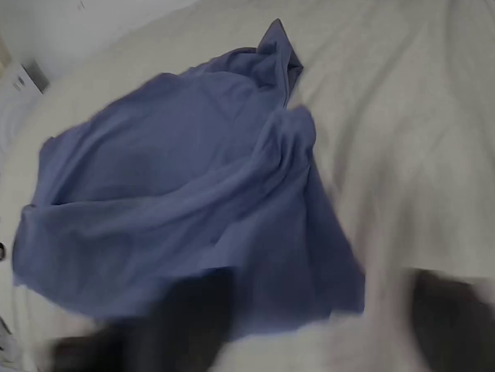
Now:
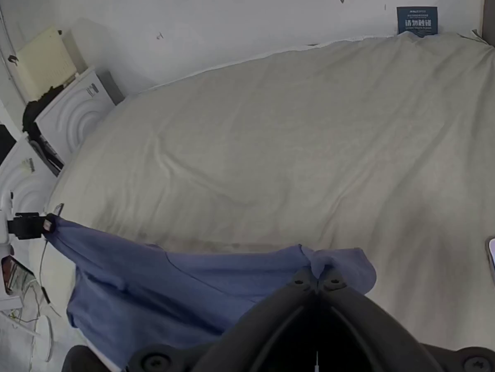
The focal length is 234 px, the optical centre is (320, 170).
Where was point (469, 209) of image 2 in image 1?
[465, 123]
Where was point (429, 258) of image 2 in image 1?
[426, 194]
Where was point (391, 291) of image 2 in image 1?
[378, 254]
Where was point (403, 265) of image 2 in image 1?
[389, 210]
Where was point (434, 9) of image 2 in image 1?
out of view
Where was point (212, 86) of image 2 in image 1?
[131, 43]
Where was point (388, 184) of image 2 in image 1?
[346, 98]
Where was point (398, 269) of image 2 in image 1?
[381, 217]
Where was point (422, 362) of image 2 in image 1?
on the gripper
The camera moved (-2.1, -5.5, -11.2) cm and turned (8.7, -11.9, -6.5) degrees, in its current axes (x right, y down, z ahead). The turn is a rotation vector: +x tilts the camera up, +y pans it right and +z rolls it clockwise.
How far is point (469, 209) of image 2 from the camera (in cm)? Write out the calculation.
Same point in image 1: (465, 123)
Lens distortion: too large to triangulate
Depth by eye ≈ 28.9 cm
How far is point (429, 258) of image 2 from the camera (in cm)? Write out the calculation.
Same point in image 1: (426, 194)
Lens distortion: too large to triangulate
Depth by eye ≈ 26.5 cm
